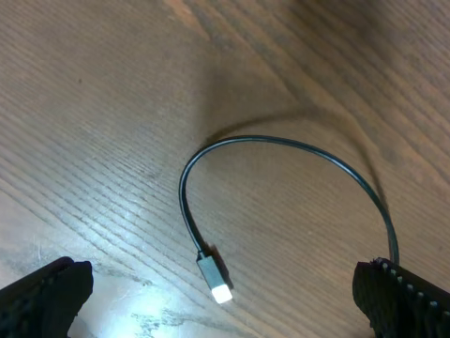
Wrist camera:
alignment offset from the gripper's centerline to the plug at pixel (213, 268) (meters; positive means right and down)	[-0.008, 0.103]
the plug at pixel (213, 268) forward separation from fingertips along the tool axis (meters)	0.110
